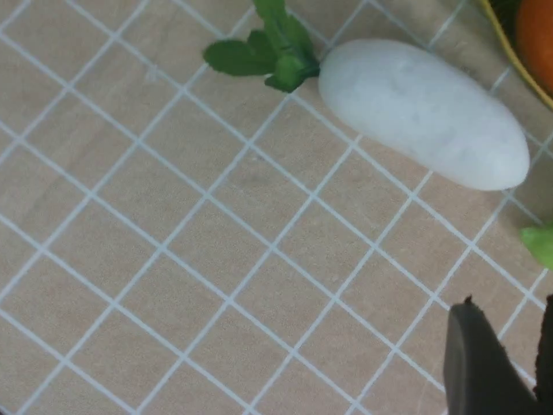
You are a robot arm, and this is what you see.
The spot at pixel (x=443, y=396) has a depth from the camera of 31 cm.
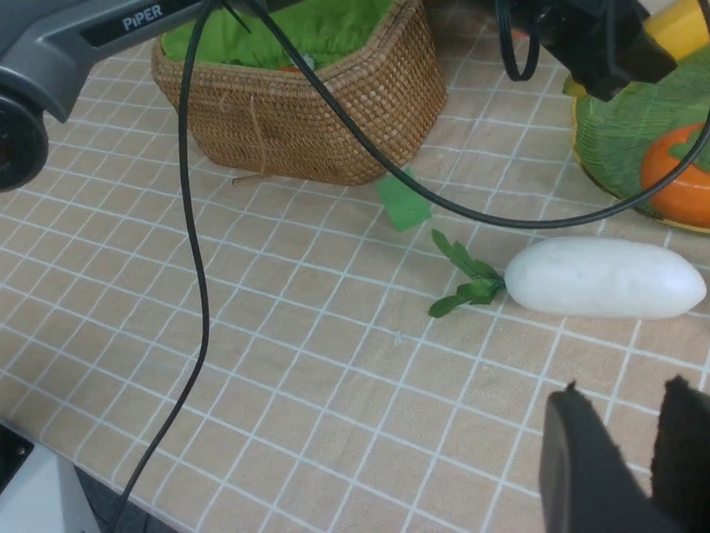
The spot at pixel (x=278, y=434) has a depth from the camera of 52 cm.
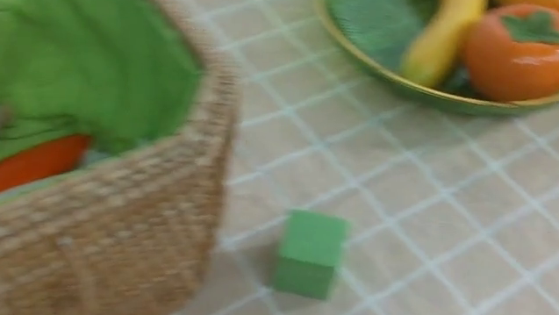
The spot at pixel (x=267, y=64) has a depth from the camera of 62 cm.
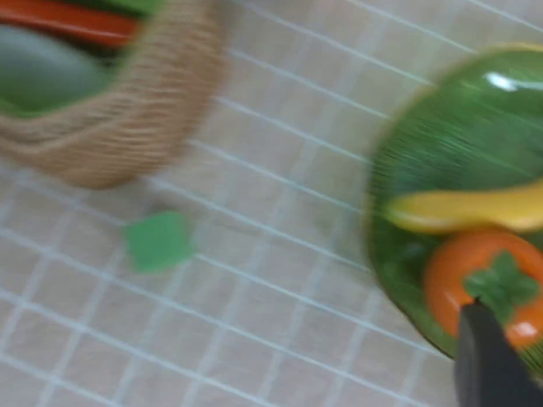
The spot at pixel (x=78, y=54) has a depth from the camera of 39 cm.
